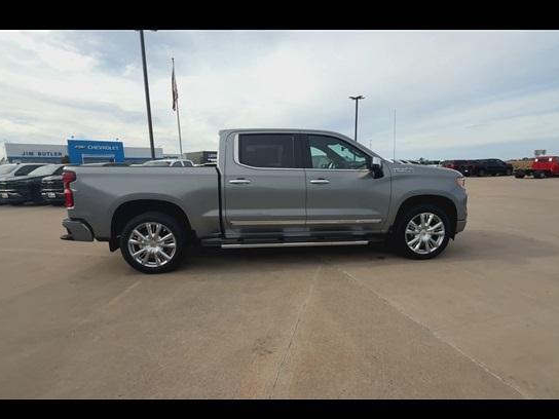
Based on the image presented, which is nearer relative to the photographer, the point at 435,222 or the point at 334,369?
the point at 334,369

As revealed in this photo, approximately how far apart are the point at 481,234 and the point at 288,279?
4670mm

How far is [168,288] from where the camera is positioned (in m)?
3.82

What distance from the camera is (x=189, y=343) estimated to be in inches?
103

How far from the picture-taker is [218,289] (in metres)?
3.74

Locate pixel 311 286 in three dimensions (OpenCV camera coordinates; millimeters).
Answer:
(405, 950, 3746)

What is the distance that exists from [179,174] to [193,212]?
22.0 inches

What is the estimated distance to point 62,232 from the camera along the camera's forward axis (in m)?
7.44

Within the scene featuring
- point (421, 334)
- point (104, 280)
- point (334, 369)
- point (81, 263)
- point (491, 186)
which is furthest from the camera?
point (491, 186)

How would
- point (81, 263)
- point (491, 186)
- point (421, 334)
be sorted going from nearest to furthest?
1. point (421, 334)
2. point (81, 263)
3. point (491, 186)

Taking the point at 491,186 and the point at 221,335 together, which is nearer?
the point at 221,335

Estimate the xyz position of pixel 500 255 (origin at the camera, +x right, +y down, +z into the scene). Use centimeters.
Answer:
(359, 74, 479)

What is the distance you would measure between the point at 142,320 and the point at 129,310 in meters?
0.31

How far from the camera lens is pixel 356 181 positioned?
14.7 feet

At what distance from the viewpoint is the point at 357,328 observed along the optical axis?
2.76m

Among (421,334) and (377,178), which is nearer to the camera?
(421,334)

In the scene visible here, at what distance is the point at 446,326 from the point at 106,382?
2819 millimetres

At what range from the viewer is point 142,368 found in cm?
230

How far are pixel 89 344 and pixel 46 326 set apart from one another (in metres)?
0.72

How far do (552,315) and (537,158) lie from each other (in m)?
30.6

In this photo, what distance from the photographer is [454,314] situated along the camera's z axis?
2.94m

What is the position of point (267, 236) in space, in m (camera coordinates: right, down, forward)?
(-0.17, 0.39, 4.40)

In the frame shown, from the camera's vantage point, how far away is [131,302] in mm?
3443
